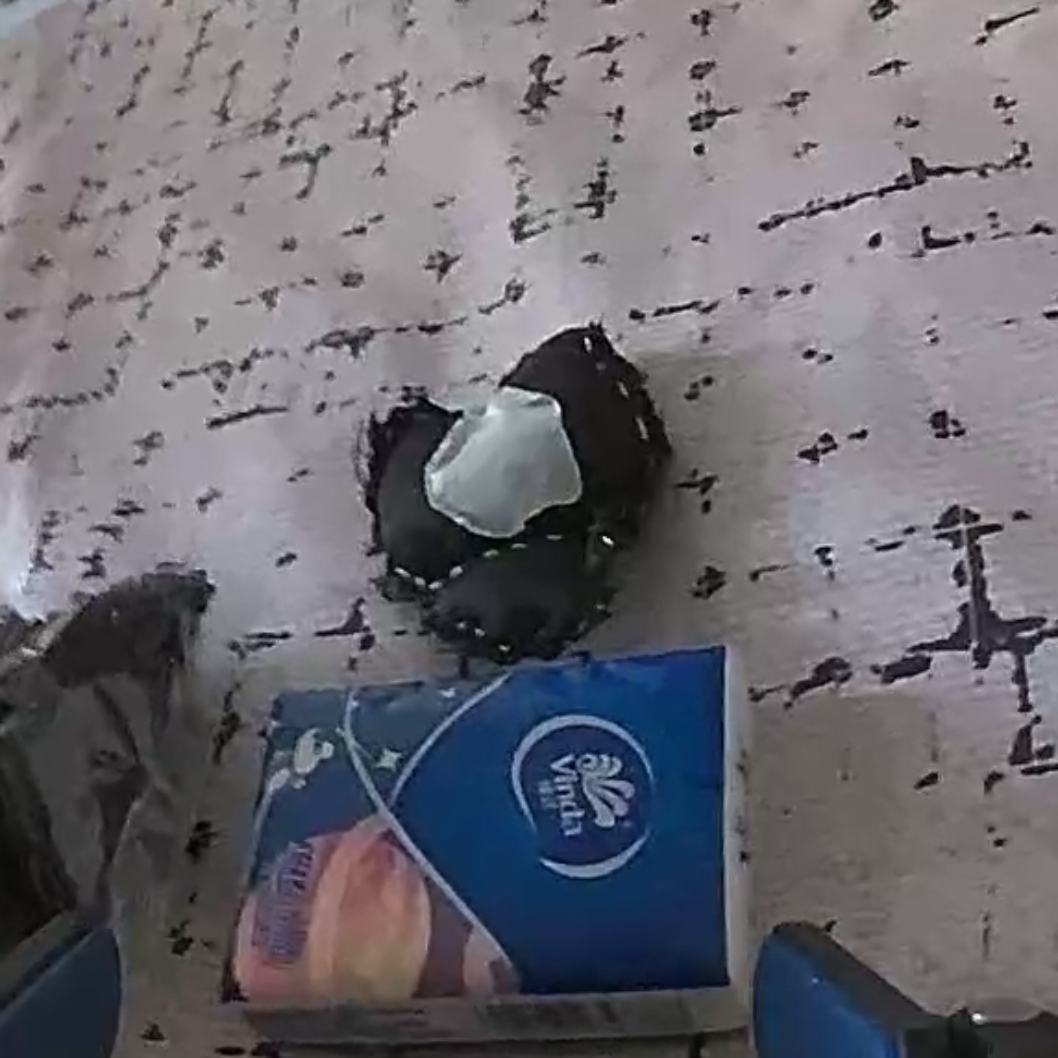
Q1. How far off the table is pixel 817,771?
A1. About 0 mm

